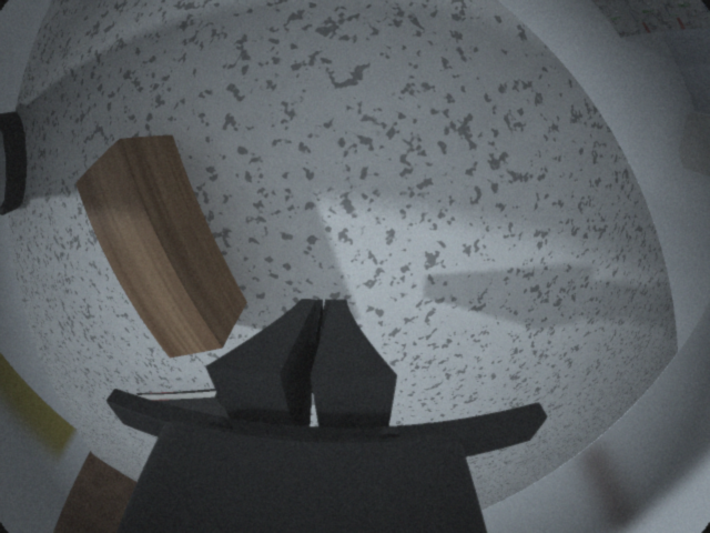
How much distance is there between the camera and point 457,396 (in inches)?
7.11

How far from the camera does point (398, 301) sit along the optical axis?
0.462 feet

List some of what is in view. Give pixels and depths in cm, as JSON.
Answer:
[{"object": "block", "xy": [161, 244], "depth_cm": 8.4}]

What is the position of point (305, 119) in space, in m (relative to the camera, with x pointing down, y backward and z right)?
(-0.062, -0.102, -0.021)

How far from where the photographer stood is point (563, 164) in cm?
10.8

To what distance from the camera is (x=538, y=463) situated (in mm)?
297

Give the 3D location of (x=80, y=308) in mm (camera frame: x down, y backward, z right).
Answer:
(35, -142, -229)

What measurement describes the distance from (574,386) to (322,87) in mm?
326

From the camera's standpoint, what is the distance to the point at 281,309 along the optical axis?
141 mm

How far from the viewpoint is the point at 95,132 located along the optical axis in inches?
3.59

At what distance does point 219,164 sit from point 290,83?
48 millimetres

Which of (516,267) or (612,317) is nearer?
(516,267)

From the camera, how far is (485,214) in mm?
121

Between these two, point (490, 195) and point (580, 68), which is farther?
point (580, 68)

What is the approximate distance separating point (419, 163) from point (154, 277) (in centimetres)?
12.2

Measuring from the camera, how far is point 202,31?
78 millimetres

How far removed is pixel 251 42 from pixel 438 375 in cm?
21.6
